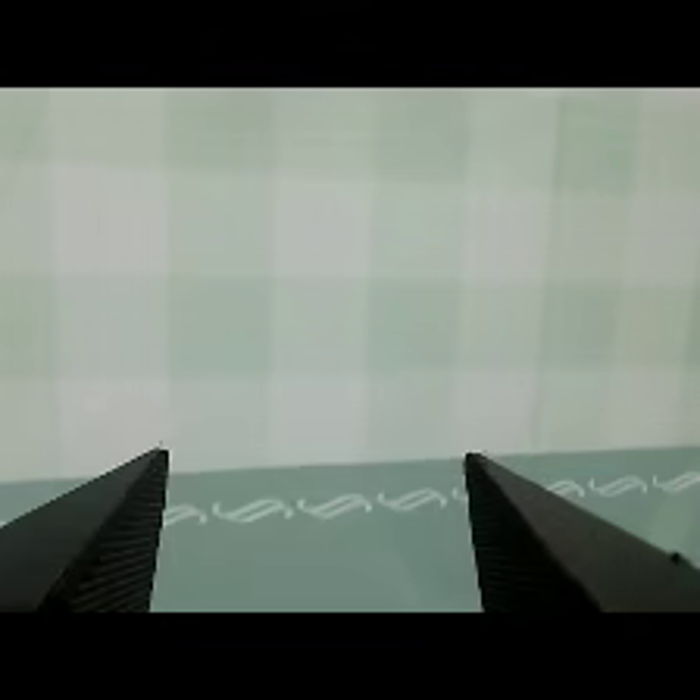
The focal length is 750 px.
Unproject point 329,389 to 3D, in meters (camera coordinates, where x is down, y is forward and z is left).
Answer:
(0.011, 0.305, -0.001)

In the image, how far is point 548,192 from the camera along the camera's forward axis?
1.034 feet

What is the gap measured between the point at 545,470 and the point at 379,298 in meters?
0.115

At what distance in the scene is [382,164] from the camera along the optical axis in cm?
29.3

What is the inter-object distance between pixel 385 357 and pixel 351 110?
0.321ft

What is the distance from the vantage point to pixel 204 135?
0.888 feet

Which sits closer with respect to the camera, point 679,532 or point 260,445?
point 260,445

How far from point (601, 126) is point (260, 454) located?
19.8 cm

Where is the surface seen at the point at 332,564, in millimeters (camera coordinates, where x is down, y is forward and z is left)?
(87, 321, -3)

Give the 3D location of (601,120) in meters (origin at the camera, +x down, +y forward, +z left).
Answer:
(-0.102, 0.315, -0.116)

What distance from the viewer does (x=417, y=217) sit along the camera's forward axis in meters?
0.301

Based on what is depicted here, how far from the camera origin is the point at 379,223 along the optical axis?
0.975ft

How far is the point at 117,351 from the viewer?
10.92 inches

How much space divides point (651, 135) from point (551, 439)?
0.139 metres

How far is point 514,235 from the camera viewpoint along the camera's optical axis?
0.315 m

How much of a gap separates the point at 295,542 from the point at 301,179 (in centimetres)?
14.8

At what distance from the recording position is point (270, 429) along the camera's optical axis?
0.988 ft

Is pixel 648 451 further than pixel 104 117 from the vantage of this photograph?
Yes

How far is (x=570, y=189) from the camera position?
0.318 metres

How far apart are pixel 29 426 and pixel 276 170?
0.430ft
